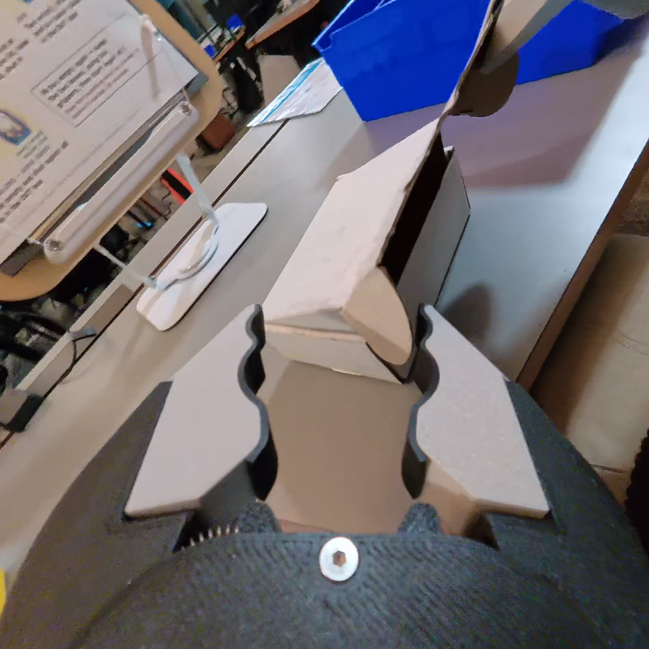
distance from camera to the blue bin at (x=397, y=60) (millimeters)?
~355 millimeters

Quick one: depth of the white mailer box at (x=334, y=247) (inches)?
~7.5 inches

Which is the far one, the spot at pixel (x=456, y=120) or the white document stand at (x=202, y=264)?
the white document stand at (x=202, y=264)

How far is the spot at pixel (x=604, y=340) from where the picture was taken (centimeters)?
~20.9 centimeters

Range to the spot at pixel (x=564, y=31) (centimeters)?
~25.7 centimeters

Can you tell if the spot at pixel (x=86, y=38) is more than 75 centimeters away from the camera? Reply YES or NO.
NO

